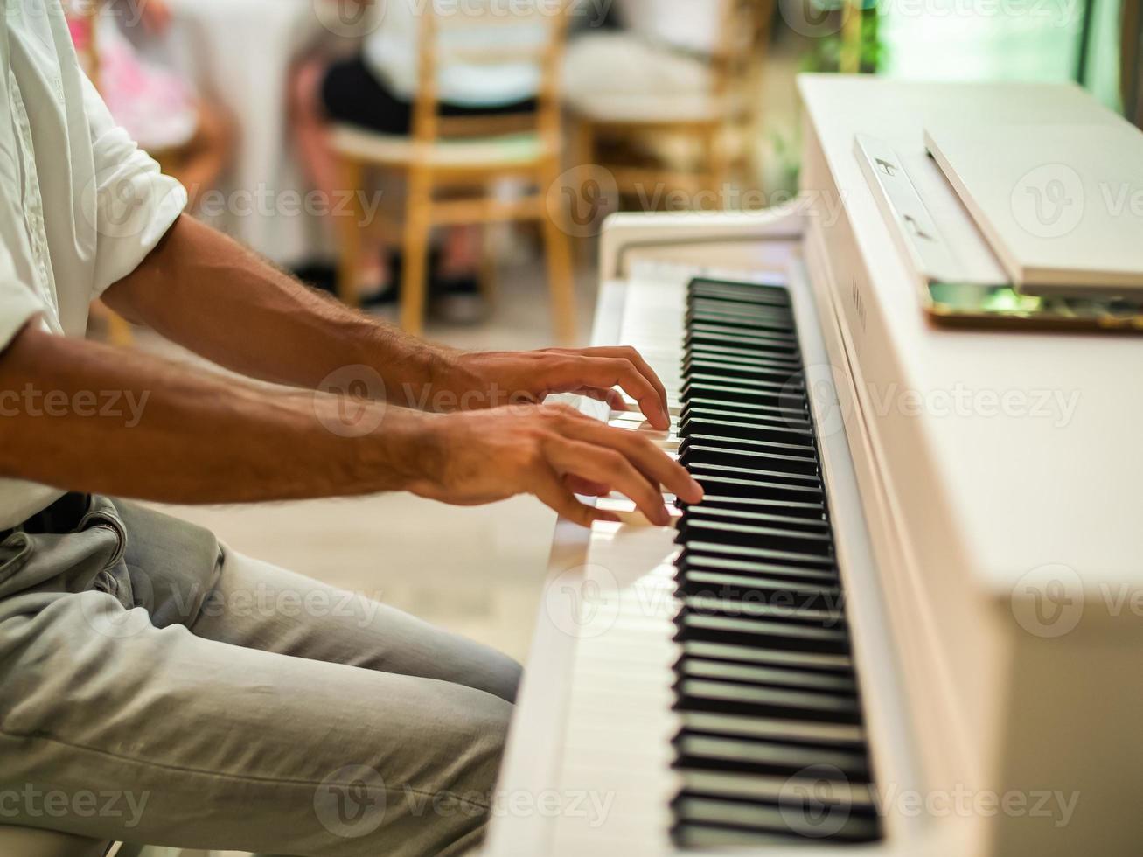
Taking depth into account, the chair leg at (559,268) and the point at (320,734) are 225 cm apart.
In this image, the depth of the chair leg at (559,268) is roughly 360 cm.
In the real scene, the point at (1128,276) and the point at (34,700) are separated by 93 cm, point to point.
The depth of the point at (738,610) is 135 cm.
The distance from the camera to the point at (320,734) is 143 cm.
In camera coordinates, the point at (34,700) has a depth of 139 cm.
